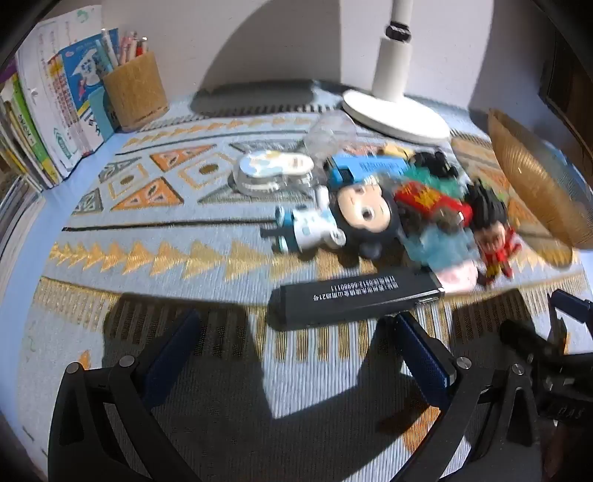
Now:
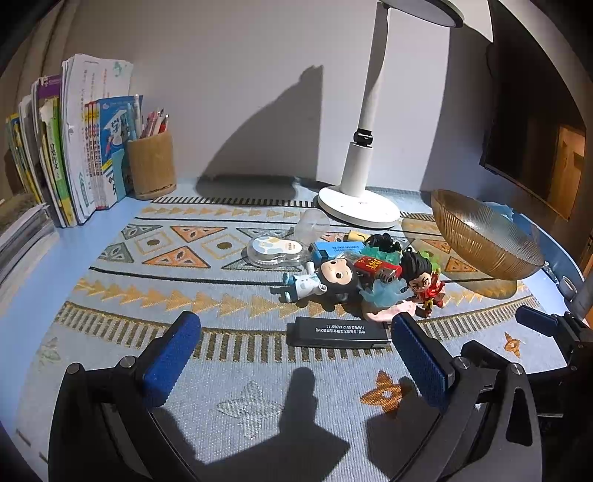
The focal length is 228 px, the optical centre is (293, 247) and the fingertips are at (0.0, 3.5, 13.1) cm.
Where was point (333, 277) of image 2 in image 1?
[358, 217]
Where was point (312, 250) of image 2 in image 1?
[329, 169]
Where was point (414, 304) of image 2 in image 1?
[476, 267]
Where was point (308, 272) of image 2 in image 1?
[318, 205]
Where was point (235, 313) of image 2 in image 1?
[205, 272]
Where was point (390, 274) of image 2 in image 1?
[456, 223]
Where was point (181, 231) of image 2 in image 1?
[160, 159]
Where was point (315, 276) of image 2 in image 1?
[329, 212]
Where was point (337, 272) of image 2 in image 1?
[365, 208]
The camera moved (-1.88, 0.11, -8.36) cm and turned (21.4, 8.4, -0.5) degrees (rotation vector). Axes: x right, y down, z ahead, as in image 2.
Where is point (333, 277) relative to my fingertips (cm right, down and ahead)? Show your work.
In image 1: (358, 217)
Lens distortion: small
Without the rotation = (358, 217) rotated by (-21.4, -8.4, 0.5) degrees = (324, 304)
Shift in y = 304 - 277 = 27 px
Pixels from centre = 304 - 247 = 57 px
Depth = (focal length · move down - pixels from centre · move ahead) / shift = (228 · 0.11 - 57 · (-8.36)) / 27 = (25.08 - (-476.52)) / 27 = 501.6 / 27 = 18.6 cm
Right of the camera = (x - centre x) · depth / focal length = (333 - 293) · 18.6 / 228 = 3.3 cm
Down from the camera = (y - centre y) · depth / focal length = (277 - 247) · 18.6 / 228 = 2.4 cm
From the fingertips = (right, down, depth) - fingertips = (3.3, 2.4, 18.6) - (0.0, 3.5, 13.1) = (3.3, -1.1, 5.5) cm
Would the fingertips close on that exact spot? no
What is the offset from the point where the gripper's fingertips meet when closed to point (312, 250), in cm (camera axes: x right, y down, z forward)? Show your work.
In image 1: (329, 169)
Lens distortion: small
Without the rotation = (329, 169) rotated by (-21.4, -8.4, 0.5) degrees = (294, 258)
Shift in x = 294 - 312 = -18 px
Pixels from centre = 294 - 293 = 1 px
Depth = (focal length · move right - pixels from centre · move ahead) / shift = (228 · (-1.88) - 1 · (-8.36)) / (-18) = (-428.64 - (-8.36)) / (-18) = -420.28 / (-18) = 23.3 cm
Right of the camera = (x - centre x) · depth / focal length = (312 - 293) · 23.3 / 228 = 1.9 cm
Down from the camera = (y - centre y) · depth / focal length = (250 - 247) · 23.3 / 228 = 0.3 cm
From the fingertips = (right, down, depth) - fingertips = (1.9, 0.3, 23.3) - (0.0, 3.5, 13.1) = (1.9, -3.2, 10.2) cm
Would the fingertips close on that exact spot? no
